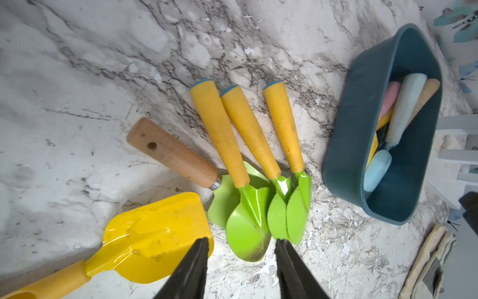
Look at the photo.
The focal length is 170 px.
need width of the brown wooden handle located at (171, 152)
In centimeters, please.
Approximately 2.2 centimeters

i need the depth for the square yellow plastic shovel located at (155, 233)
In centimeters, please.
Approximately 15.4 centimeters

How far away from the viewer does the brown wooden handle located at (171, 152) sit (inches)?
Approximately 5.3 inches

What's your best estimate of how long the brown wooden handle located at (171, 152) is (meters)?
Approximately 0.080 meters

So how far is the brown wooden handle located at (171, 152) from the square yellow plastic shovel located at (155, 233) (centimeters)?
Approximately 7.5 centimeters

